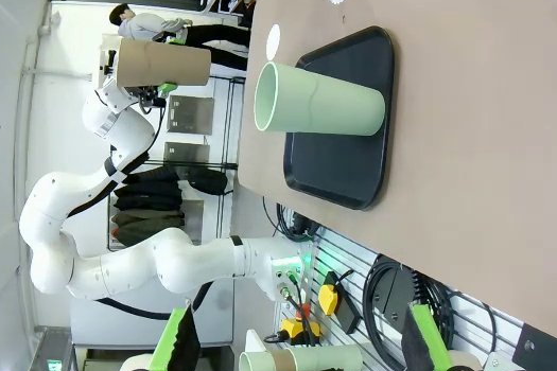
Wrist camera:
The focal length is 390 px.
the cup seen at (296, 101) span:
6.8 in
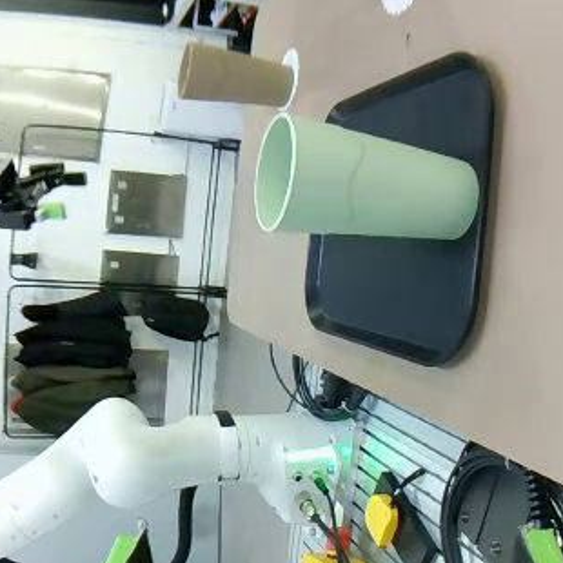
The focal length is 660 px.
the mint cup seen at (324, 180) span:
6.8 in
